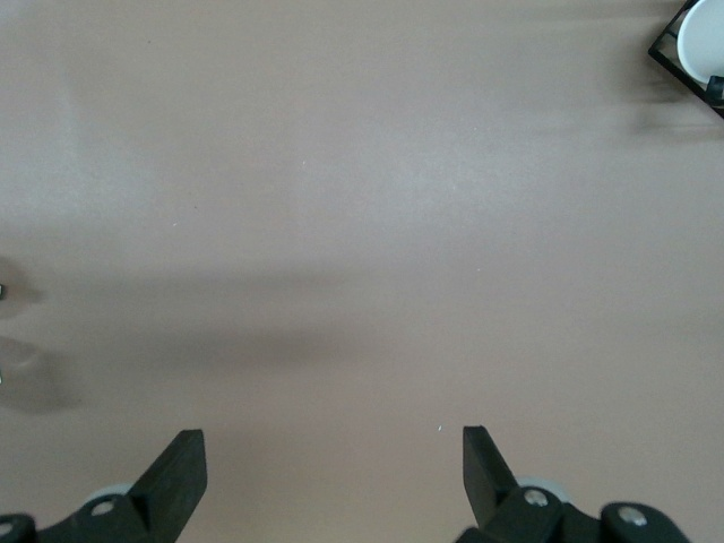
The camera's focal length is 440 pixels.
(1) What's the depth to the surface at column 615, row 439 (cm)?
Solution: about 60.3 cm
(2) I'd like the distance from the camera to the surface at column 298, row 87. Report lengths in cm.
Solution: about 54.8 cm
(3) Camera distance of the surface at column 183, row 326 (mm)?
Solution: about 589 mm
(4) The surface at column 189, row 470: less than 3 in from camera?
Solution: no
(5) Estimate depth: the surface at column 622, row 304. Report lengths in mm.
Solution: about 579 mm
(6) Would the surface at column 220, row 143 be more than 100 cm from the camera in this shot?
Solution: no
